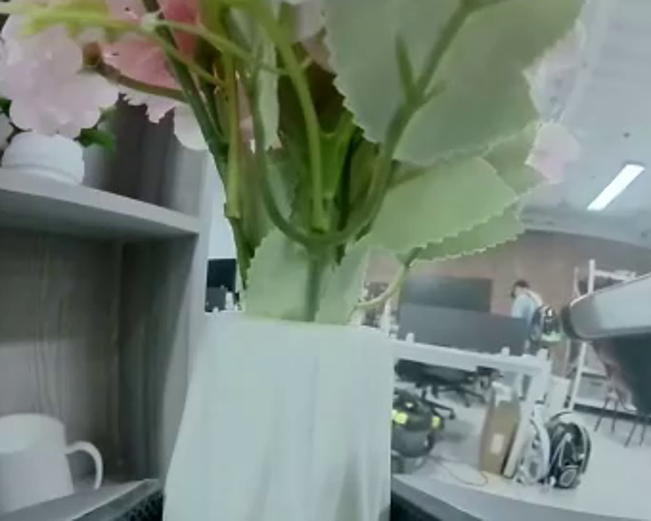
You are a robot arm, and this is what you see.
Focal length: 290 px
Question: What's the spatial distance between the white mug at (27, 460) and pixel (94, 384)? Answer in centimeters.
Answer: 12.2 cm

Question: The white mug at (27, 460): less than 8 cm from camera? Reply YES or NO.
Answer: NO

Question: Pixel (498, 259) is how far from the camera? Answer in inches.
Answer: 115.8 in

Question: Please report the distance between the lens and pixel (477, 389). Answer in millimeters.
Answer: 2390 mm

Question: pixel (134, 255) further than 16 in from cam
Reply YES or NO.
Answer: NO

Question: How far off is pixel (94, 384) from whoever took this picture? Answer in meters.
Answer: 0.229 m

